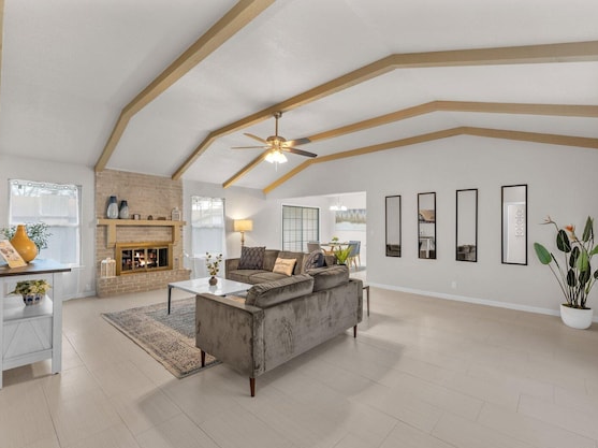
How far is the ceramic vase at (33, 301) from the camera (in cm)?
286.3
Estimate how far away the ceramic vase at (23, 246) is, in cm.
295.7
